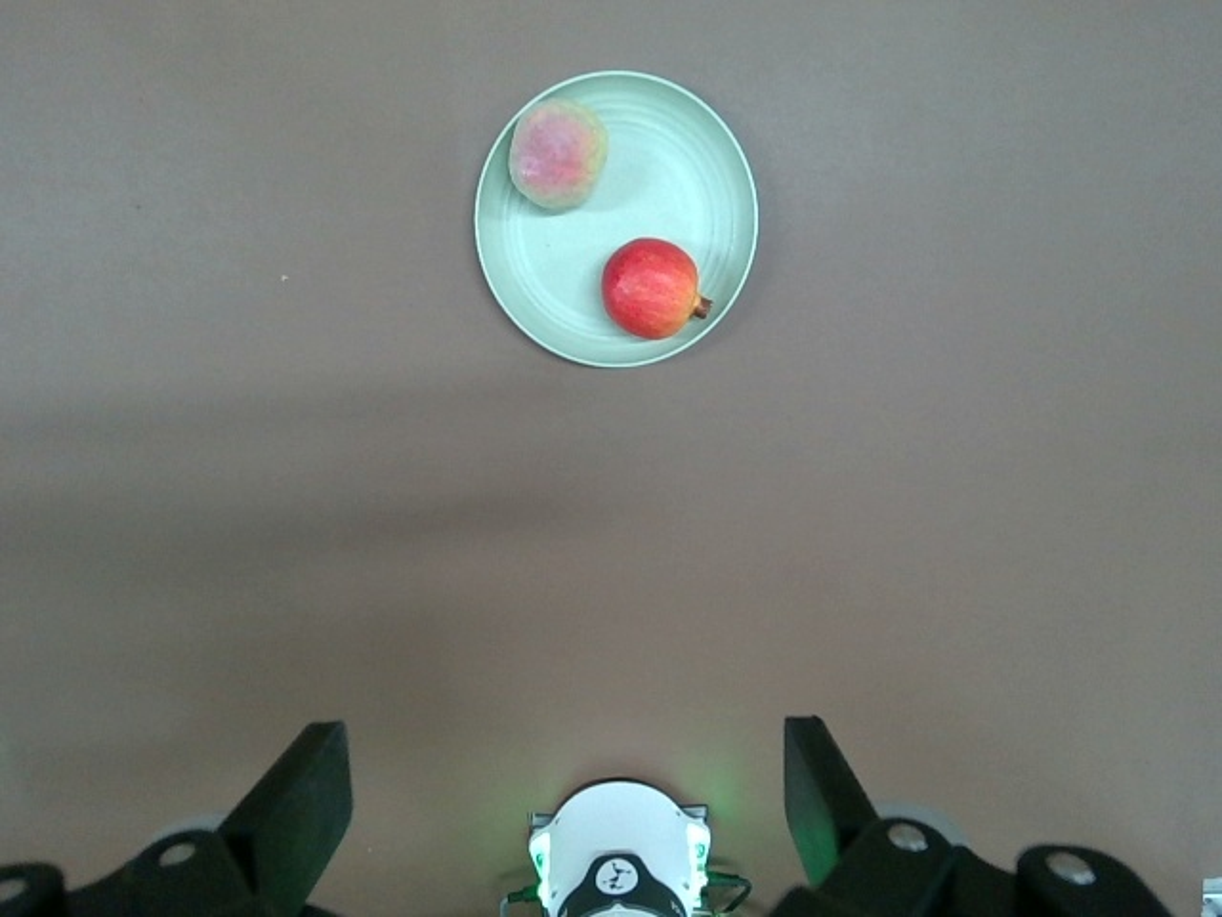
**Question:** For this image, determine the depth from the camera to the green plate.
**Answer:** 589 mm

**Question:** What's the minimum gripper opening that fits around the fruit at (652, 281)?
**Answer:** 75 mm

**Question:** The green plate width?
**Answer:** 222 mm

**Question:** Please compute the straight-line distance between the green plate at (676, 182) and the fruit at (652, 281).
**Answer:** 102 mm

